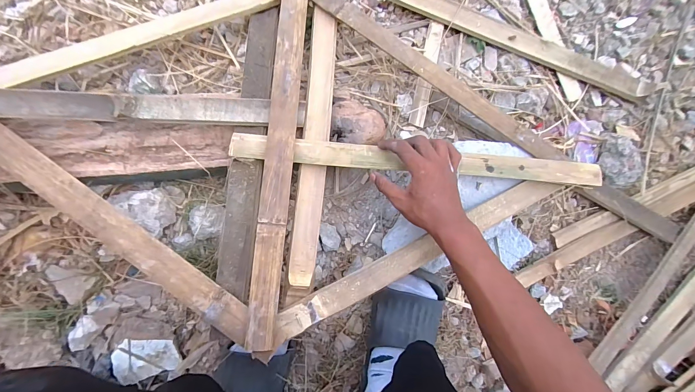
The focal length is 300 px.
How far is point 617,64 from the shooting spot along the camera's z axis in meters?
0.528

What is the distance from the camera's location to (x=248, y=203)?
1.293 ft

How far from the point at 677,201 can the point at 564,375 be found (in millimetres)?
511

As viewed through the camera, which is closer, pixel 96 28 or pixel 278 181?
pixel 278 181

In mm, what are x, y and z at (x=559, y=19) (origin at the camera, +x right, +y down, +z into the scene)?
(368, -306, 527)

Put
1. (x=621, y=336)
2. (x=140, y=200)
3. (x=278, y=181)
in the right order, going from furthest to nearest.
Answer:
(x=621, y=336) > (x=140, y=200) > (x=278, y=181)

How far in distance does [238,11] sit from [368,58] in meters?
0.201

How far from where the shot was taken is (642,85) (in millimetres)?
511

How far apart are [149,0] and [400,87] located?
412mm

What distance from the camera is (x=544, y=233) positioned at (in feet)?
1.761

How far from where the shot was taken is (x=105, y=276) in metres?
0.439

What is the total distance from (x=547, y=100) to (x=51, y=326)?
0.836 m

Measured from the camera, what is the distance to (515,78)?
0.518 m

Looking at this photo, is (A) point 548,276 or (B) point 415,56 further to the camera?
(A) point 548,276

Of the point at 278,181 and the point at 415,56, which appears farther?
the point at 415,56

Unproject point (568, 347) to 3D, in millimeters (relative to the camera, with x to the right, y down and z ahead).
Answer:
(193, 132, 265)

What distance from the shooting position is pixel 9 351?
1.315 feet

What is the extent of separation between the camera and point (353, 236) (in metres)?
0.493

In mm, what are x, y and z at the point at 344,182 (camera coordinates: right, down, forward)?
(-5, -22, 495)

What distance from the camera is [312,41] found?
0.439 m

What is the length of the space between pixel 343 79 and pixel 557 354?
43.7 cm

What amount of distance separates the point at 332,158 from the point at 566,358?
1.032 ft

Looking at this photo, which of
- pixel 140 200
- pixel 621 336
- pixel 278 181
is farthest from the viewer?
pixel 621 336
